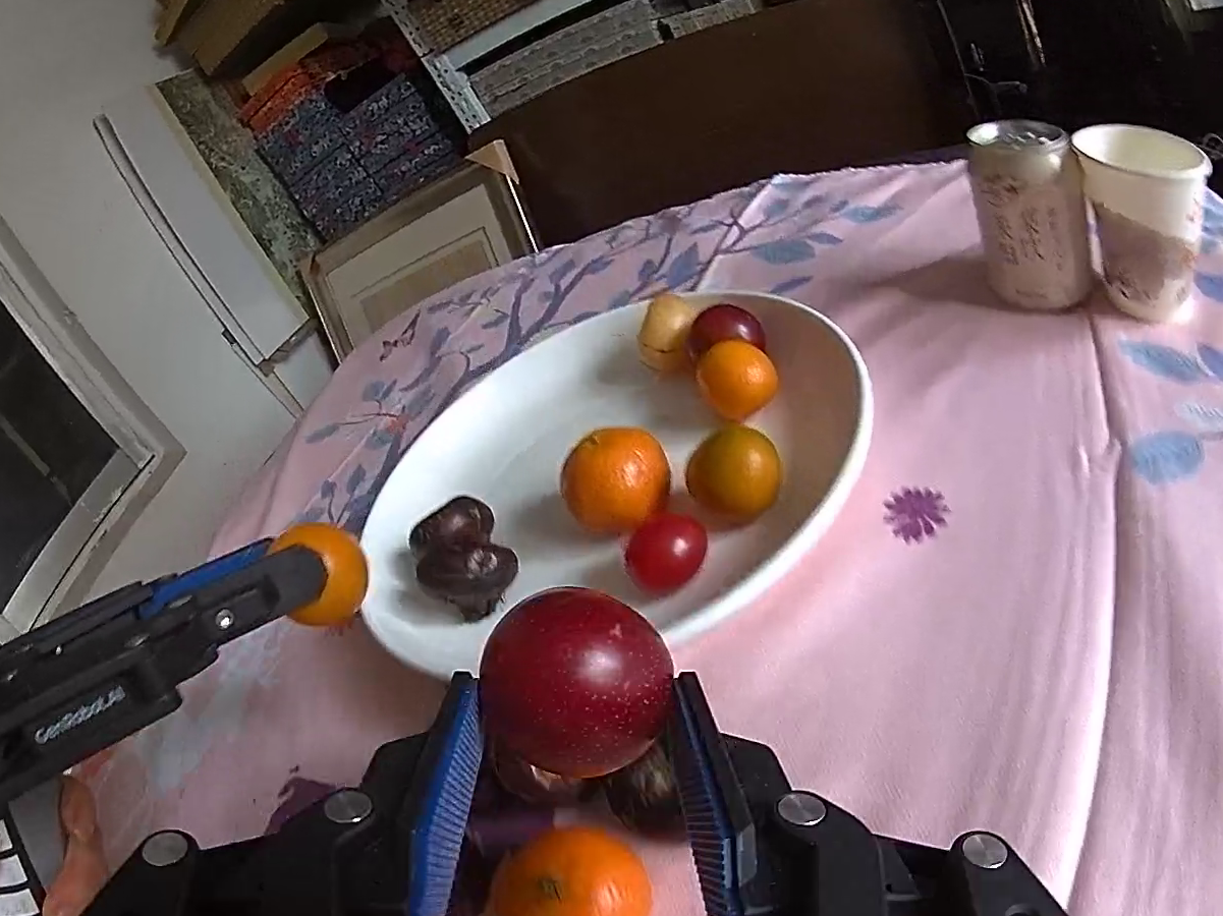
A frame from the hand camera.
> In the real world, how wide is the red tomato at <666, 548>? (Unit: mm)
31 mm
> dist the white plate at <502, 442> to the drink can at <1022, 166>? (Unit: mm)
323 mm
